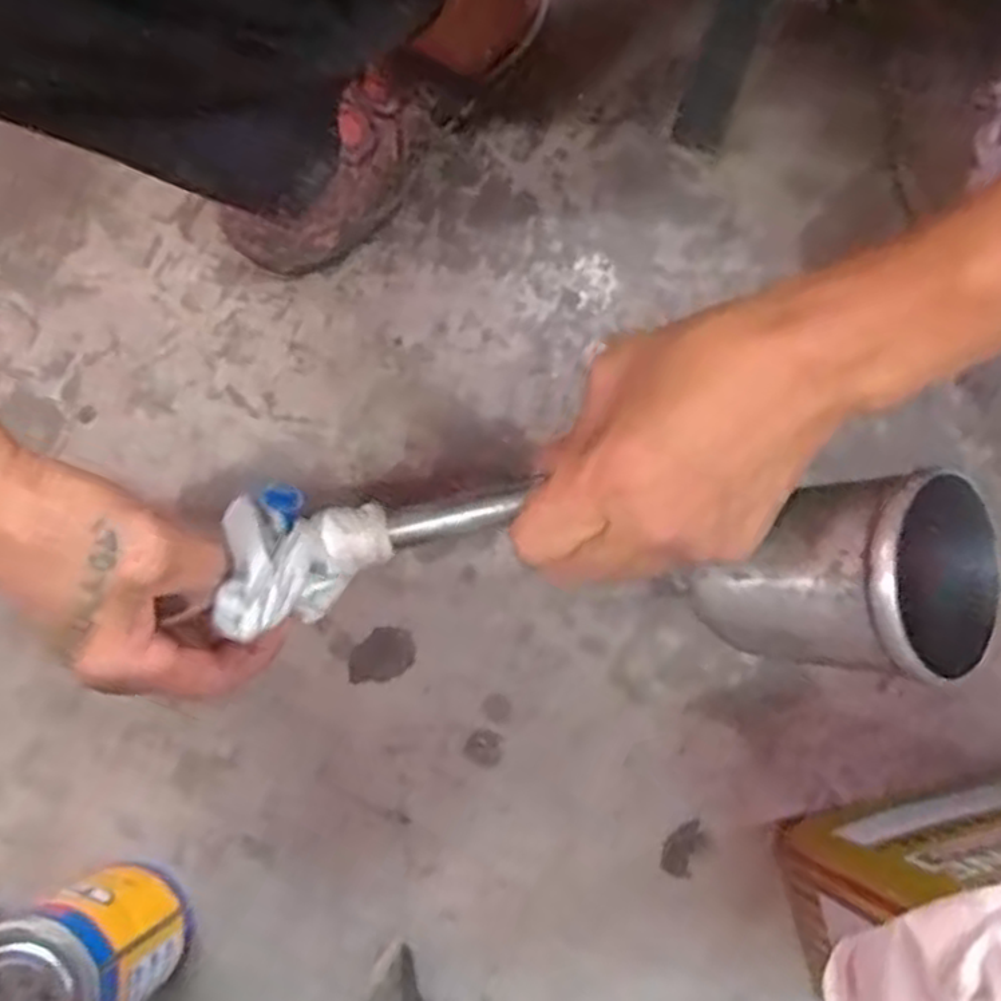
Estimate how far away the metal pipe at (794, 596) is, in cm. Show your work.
Edge pixels: (219, 586), (1000, 586)
Real size: about 32.3 cm
Apparent size = 1000 - 219 = 781 px
Focal length: about 910 px
Depth = focal length * real size / apparent size = 910 * 32.3 / 781 = 37.6 cm
